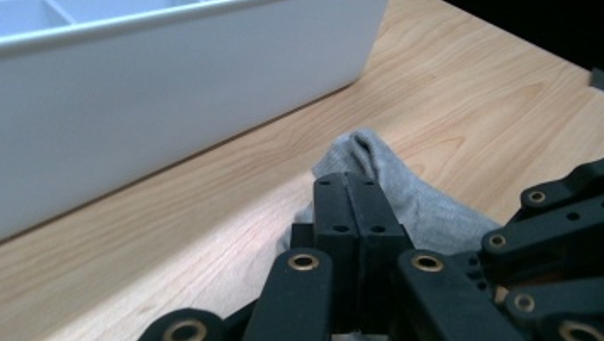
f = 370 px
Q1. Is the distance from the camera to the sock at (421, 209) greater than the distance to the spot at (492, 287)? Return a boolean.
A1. true

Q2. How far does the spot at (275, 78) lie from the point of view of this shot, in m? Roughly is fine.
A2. 0.19m

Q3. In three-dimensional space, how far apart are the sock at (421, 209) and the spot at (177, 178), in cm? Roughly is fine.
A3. 11cm

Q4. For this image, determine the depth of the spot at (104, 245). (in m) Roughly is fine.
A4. 0.15m

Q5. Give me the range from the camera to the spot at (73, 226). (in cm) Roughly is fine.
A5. 15cm

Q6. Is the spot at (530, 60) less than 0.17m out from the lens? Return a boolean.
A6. false

